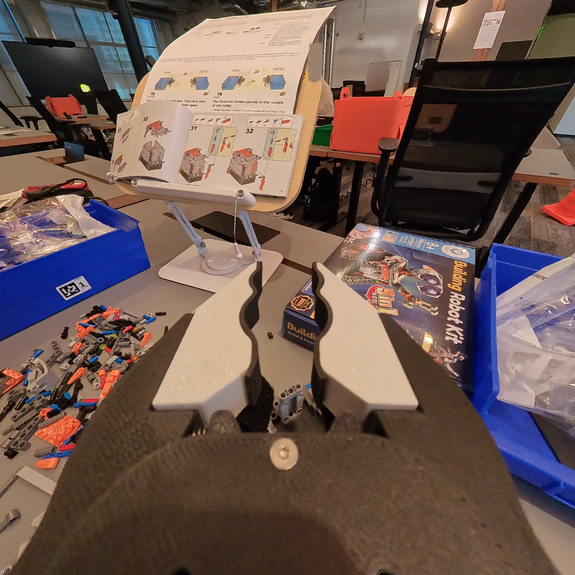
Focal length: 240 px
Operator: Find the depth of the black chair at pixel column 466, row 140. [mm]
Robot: The camera's distance to the black chair at pixel column 466, row 140 comes out to 928 millimetres.
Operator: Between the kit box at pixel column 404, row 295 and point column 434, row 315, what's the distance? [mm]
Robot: The 3D distance between the kit box at pixel column 404, row 295 and point column 434, row 315 comes to 46 millimetres.
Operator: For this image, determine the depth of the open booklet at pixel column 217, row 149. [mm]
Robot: In camera coordinates, the open booklet at pixel column 217, row 149 has a depth of 370 millimetres.
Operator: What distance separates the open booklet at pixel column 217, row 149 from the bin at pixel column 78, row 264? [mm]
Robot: The actual distance between the open booklet at pixel column 217, row 149 and the bin at pixel column 78, row 264 is close to 299 millimetres.
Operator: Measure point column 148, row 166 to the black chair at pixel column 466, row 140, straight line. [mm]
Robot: The distance of point column 148, row 166 from the black chair at pixel column 466, row 140 is about 1126 millimetres.
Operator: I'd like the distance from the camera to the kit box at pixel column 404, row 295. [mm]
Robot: Judging by eye, the kit box at pixel column 404, row 295 is 342 millimetres from the camera.
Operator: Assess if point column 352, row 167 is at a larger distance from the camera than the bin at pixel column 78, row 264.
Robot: Yes.
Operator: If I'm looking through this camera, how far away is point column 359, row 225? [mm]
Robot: Point column 359, row 225 lies at roughly 525 millimetres from the camera.
